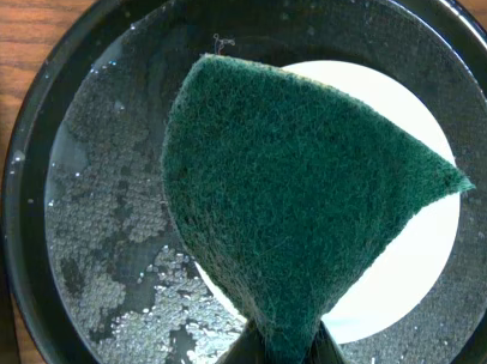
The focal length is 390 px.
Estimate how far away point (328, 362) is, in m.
0.070
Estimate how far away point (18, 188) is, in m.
0.224
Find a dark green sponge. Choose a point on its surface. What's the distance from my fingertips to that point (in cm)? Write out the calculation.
Where the fingertips would meet: at (282, 340), depth: about 9.5 cm
Dark green sponge: at (300, 180), depth: about 8.2 cm
Forward = object depth - fingertip depth = 8.2 - 9.5 = -1.3 cm
Right of the fingertips: about 0.4 cm
Down from the fingertips: about -3.8 cm
Distance = sqrt(forward^2 + right^2 + down^2) = sqrt((-1.3)^2 + 0.4^2 + (-3.8)^2) = 4.0 cm
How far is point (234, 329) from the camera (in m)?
0.266
